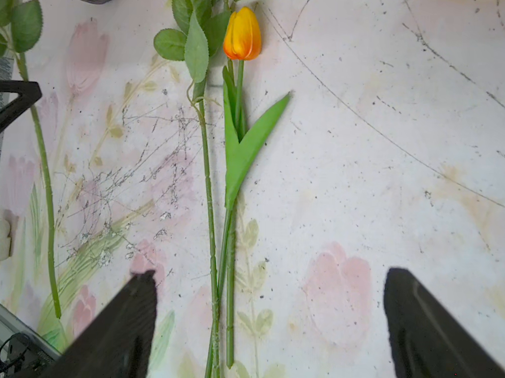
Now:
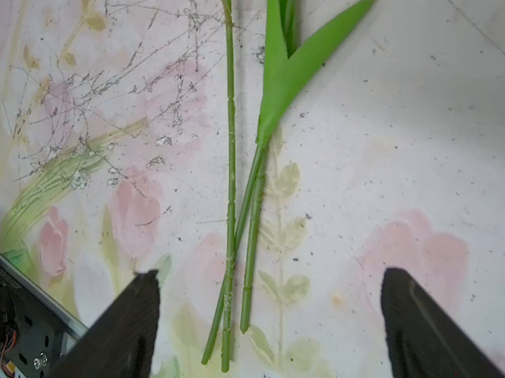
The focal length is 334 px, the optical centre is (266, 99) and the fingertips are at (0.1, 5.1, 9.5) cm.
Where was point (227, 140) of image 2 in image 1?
[206, 208]
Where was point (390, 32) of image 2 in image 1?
[302, 117]
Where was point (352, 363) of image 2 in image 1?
out of view
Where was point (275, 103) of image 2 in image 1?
[235, 175]
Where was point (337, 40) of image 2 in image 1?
[270, 126]
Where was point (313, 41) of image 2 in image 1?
[255, 129]
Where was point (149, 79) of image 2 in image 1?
[154, 170]
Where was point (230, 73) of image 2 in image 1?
[206, 158]
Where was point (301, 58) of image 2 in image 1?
[249, 141]
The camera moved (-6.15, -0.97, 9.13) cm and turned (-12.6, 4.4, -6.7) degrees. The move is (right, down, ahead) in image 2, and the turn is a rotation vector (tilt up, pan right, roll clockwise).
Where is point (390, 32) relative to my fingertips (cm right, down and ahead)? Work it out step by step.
In image 1: (302, 117)
Lens distortion: small
Corrected for the turn = (302, 117) rotated by (12.6, -4.4, 6.7) degrees = (278, 46)
Shift in x = 278 - 390 = -112 px
Pixels from centre = 278 - 266 = 12 px
Depth = (focal length * move right - pixels from centre * move ahead) / shift = (334 * (-6.15) - 12 * 9.13) / (-112) = (-2054.1 - 109.56) / (-112) = -2163.66 / (-112) = 19.3 cm
Right of the camera ~ 7.2 cm
Down from the camera ~ -3.6 cm
Offset = (right, down, depth) - fingertips = (7.2, -3.6, 19.3) - (0.1, 5.1, 9.5) = (7.1, -8.7, 9.8) cm
Between the fingers? no
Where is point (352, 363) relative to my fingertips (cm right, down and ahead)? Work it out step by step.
In image 1: out of view, so can't triangulate
Estimated depth ~ 20.3 cm
Right of the camera ~ 5.2 cm
Down from the camera ~ 15.1 cm
Offset = (right, down, depth) - fingertips = (5.2, 15.1, 20.3) - (0.1, 5.1, 9.5) = (5.1, 10.0, 10.8) cm
Between the fingers? no
